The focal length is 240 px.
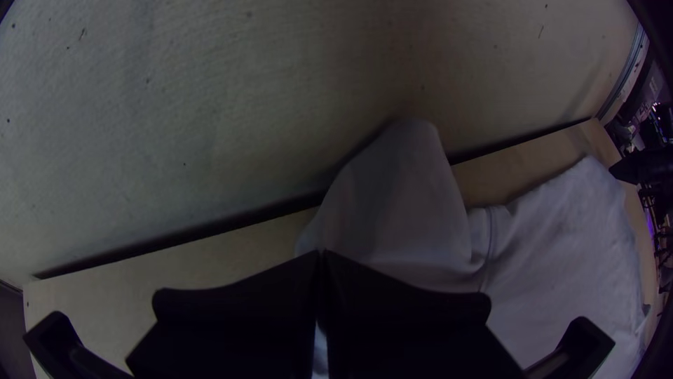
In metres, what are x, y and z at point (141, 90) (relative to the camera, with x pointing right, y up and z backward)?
(-0.075, 0.043, -0.074)

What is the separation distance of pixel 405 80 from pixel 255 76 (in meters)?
0.078

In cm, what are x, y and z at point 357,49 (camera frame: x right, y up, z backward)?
(1.6, 6.4, -9.4)

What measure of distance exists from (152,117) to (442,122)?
0.178m

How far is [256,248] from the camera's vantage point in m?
0.143

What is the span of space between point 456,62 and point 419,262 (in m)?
0.117

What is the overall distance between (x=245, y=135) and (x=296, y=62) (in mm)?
45

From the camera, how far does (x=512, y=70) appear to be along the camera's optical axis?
0.124 metres

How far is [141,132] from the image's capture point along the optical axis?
0.294ft

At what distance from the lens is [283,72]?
0.309 feet

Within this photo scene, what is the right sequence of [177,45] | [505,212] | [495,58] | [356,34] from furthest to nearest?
1. [505,212]
2. [495,58]
3. [356,34]
4. [177,45]

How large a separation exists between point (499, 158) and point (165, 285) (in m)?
0.295

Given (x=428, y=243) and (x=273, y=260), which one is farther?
(x=273, y=260)

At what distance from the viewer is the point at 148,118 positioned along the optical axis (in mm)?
86

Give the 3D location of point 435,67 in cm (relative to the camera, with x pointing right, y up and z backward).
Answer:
(6.4, 7.0, -11.2)

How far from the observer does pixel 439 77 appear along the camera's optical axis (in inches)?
4.68

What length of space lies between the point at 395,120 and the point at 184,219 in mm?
157

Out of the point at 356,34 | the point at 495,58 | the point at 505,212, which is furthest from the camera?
the point at 505,212

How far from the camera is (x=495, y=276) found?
0.133 metres

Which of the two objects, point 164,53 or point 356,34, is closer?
point 164,53

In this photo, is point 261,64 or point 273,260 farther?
point 273,260

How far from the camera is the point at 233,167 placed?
132 mm

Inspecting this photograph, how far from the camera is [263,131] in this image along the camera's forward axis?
0.388ft
